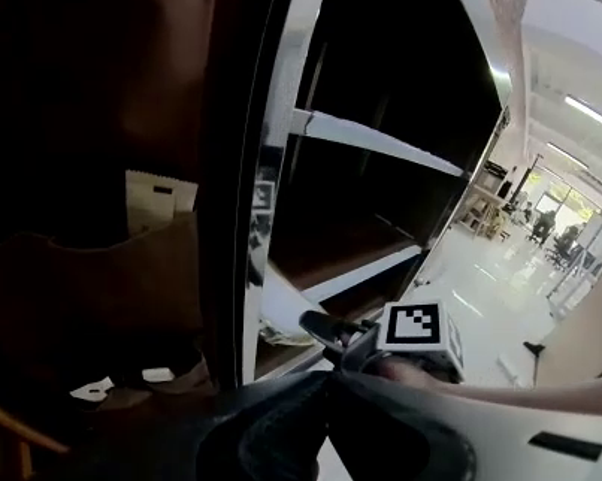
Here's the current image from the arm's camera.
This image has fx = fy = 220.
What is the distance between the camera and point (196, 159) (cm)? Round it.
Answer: 17 cm
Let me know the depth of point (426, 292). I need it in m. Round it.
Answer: 1.43 m
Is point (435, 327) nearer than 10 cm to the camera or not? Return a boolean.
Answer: false
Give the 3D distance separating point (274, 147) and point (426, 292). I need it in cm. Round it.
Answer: 161 cm
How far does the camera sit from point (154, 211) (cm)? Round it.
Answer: 17 cm
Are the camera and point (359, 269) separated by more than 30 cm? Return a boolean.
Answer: true
